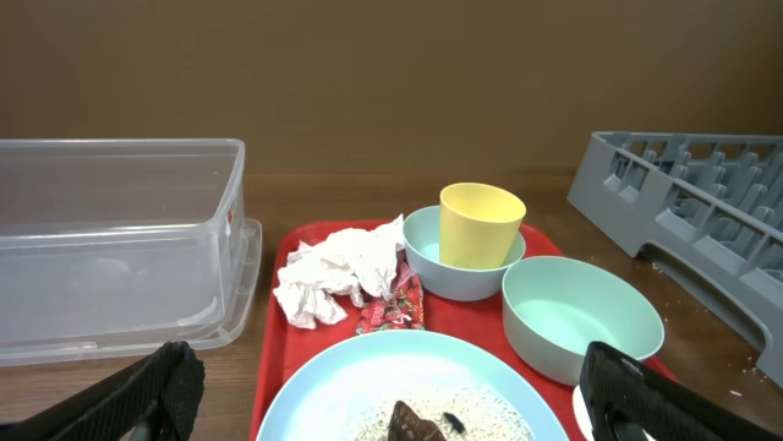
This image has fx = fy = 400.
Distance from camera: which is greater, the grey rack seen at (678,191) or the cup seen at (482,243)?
grey rack
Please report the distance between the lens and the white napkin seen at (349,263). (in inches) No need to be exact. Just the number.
14
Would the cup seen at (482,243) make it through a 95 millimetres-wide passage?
Yes
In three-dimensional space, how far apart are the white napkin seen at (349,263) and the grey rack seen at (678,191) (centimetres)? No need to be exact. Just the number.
35
